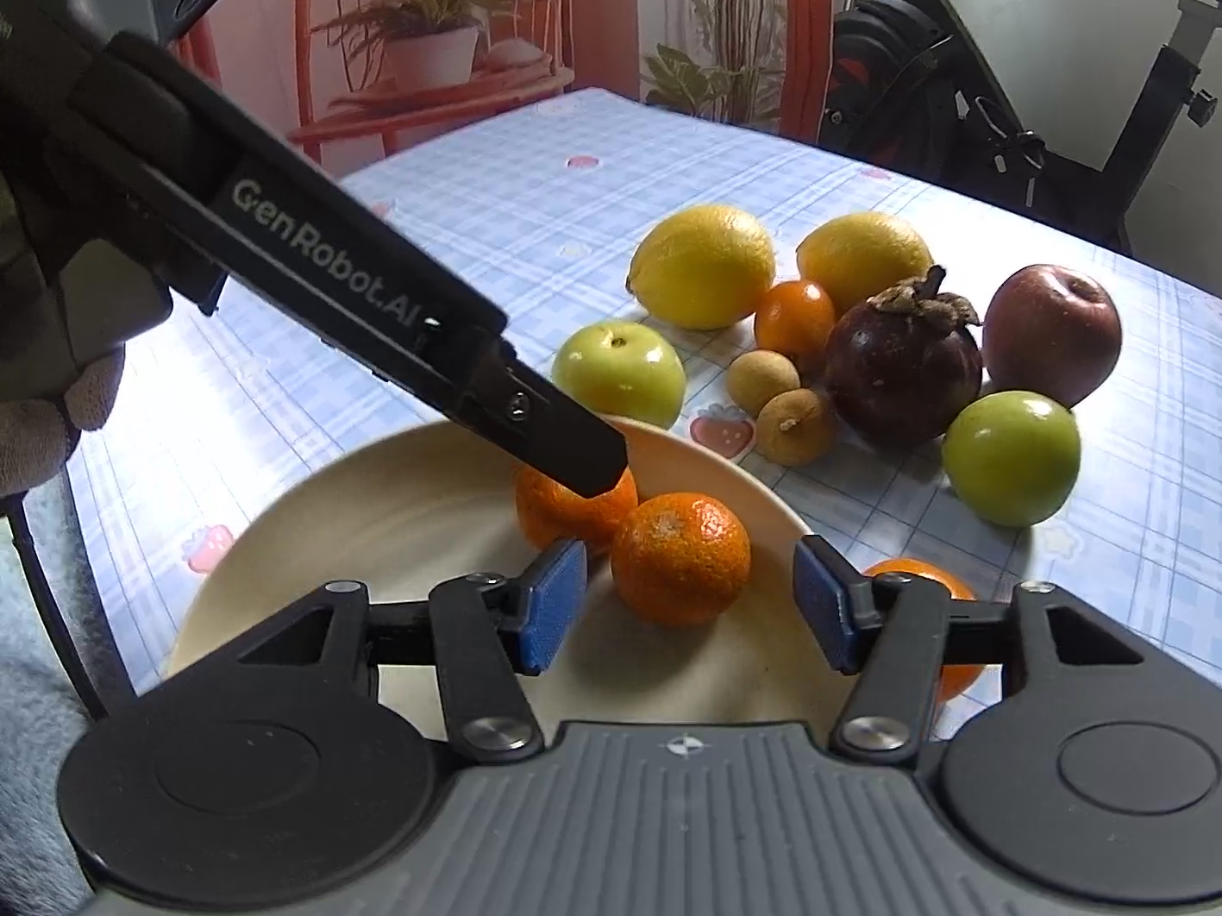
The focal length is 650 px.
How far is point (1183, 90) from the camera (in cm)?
61.6
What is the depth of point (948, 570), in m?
0.194
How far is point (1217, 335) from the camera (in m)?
0.304
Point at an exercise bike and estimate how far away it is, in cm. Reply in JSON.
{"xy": [917, 103], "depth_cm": 107.3}
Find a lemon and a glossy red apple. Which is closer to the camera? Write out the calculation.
Lemon: at (701, 270), depth ≈ 26.5 cm
Glossy red apple: at (1051, 324), depth ≈ 22.2 cm
Comparison: 22.2 < 26.5
Answer: glossy red apple
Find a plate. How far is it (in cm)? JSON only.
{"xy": [414, 511], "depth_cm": 20.0}
